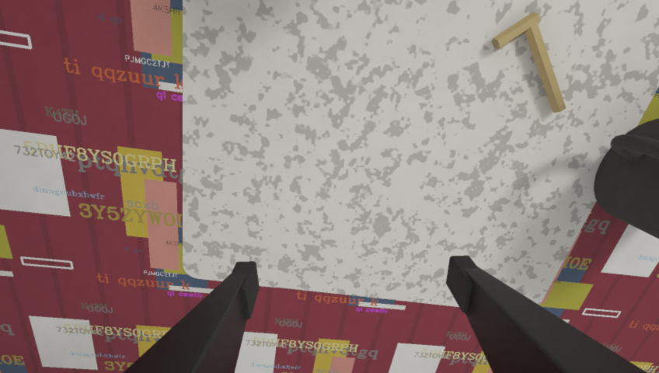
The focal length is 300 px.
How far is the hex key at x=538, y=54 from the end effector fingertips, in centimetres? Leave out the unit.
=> 20.5
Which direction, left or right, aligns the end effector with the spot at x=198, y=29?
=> left
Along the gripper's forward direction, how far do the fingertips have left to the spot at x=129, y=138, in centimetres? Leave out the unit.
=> 12.4
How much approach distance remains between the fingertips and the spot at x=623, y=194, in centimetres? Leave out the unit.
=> 10.8
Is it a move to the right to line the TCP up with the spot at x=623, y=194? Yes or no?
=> yes
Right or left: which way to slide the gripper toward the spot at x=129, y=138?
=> left
